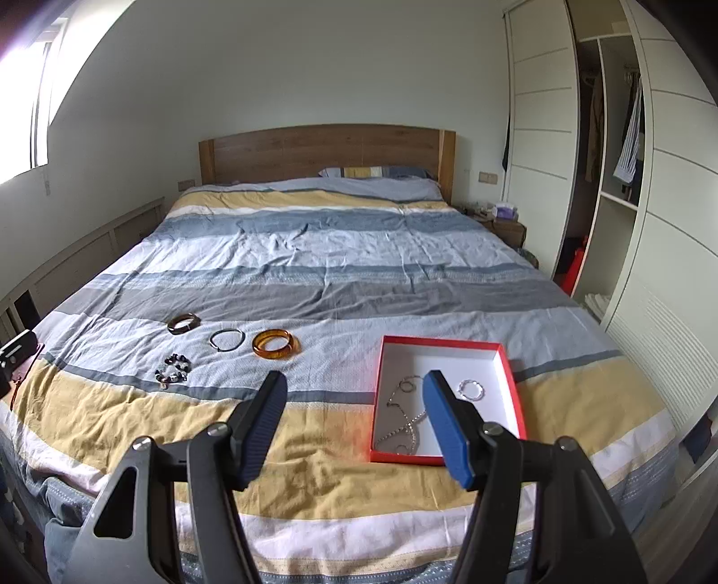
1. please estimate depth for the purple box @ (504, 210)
1704 mm
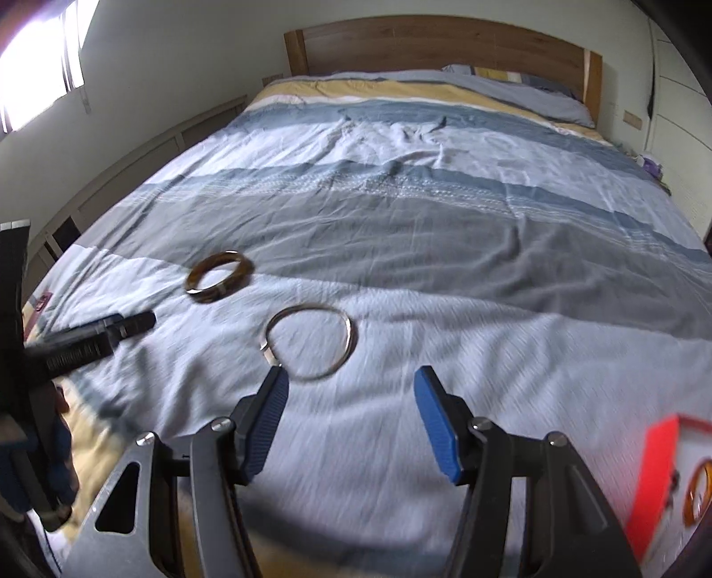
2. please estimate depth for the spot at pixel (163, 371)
188 mm
